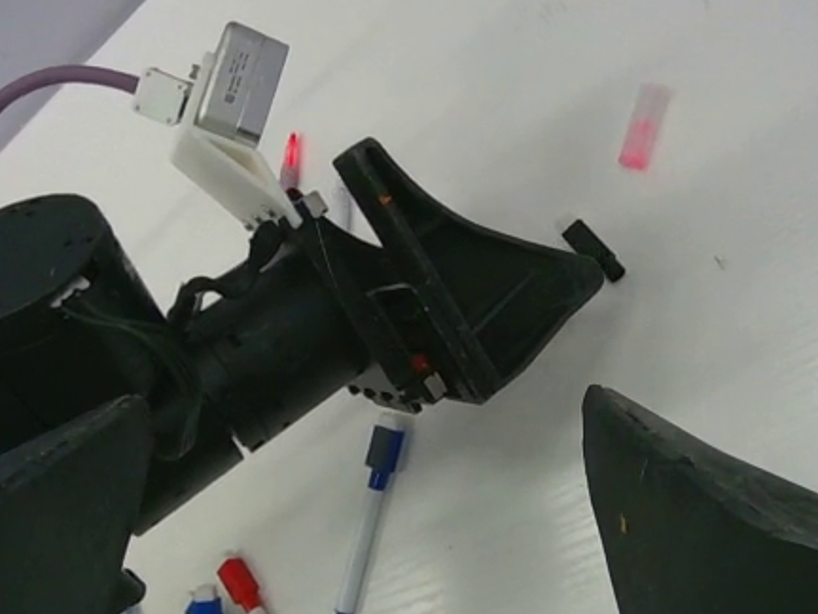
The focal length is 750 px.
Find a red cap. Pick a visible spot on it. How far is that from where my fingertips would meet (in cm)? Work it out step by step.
Where the fingertips would meet: pixel (363, 411), depth: about 14.9 cm
Red cap: pixel (237, 575), depth: about 43.4 cm
Ahead = object depth - fingertip depth = 43.4 - 14.9 = 28.5 cm
Right of the fingertips: about -8.3 cm
Down from the fingertips: about 13.3 cm
Straight-line distance = sqrt(ahead^2 + right^2 + down^2) = sqrt(28.5^2 + (-8.3)^2 + 13.3^2) = 32.5 cm
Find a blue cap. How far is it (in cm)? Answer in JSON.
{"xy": [203, 613], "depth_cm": 42.7}
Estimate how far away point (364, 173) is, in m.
0.252
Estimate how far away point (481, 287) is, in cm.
27.6
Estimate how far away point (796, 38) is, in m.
0.329
